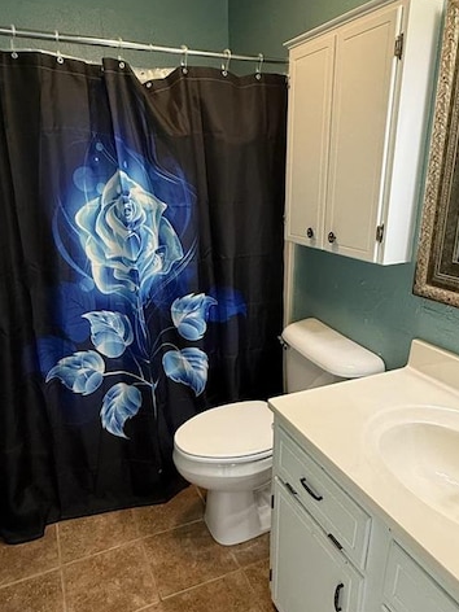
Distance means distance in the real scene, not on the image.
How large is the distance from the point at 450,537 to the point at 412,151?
1.03 metres

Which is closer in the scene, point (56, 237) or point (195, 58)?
point (56, 237)

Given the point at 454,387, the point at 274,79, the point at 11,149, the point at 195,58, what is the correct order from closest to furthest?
the point at 454,387, the point at 11,149, the point at 274,79, the point at 195,58

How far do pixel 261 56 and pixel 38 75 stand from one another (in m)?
0.91

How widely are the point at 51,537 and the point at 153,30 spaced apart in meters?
2.35

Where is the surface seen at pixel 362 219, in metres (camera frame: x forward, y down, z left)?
(1.41, -0.26, -0.42)

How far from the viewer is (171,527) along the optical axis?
187cm

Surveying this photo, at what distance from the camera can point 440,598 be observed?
2.45 ft

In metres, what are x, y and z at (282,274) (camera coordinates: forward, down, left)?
(2.11, -0.14, -0.25)

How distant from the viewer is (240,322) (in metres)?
2.07

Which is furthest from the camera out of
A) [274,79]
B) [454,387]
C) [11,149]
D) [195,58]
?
[195,58]

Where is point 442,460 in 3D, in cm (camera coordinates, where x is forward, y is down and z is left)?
(113, 41, -55)

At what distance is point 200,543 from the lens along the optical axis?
1773 mm

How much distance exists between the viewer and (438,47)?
4.12 ft

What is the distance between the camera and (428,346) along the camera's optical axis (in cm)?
136

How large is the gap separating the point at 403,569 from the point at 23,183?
163 centimetres

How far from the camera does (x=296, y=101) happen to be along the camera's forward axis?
5.42ft

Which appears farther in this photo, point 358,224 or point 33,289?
point 33,289

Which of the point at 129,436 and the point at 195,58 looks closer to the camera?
the point at 129,436

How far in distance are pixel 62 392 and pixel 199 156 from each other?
3.62 ft

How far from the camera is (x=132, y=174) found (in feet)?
5.73

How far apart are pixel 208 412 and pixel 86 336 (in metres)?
0.59

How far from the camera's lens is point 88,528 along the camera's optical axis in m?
1.87
